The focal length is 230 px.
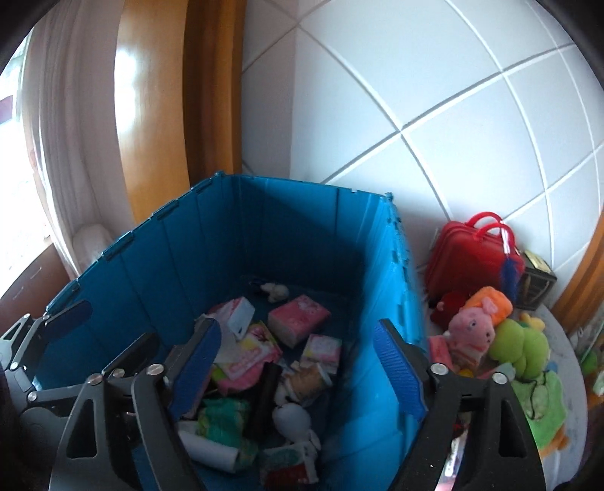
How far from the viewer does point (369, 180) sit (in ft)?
1.997

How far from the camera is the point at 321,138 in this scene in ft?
1.864

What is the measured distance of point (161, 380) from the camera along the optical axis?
0.232 feet

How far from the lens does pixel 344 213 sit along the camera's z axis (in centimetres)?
50.4

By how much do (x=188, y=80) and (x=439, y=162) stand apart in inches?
27.43

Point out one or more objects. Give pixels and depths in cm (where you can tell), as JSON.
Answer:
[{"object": "dark box", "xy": [536, 280]}, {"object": "blue plastic bin", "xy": [302, 234], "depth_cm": 55.6}, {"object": "pink pig doll", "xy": [475, 329], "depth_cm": 33.3}, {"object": "green plush", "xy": [521, 348]}, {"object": "white roll", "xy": [210, 450]}, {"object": "black roll", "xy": [264, 397], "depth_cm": 34.0}]

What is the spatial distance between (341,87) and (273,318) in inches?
23.19

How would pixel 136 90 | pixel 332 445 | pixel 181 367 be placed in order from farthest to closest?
pixel 136 90, pixel 332 445, pixel 181 367

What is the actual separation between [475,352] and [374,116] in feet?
2.007

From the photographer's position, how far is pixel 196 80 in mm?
425

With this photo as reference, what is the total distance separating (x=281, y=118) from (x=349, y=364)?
2.002ft

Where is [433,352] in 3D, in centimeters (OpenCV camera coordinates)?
(27.7, 19.3, 38.9)

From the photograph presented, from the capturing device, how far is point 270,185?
1.677ft

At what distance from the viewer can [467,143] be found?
45.9cm

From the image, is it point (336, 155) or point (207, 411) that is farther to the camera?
point (336, 155)

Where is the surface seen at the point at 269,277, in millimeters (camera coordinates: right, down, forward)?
(-80, 56, 652)

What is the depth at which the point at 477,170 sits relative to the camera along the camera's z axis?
491 millimetres

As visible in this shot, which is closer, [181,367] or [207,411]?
[181,367]
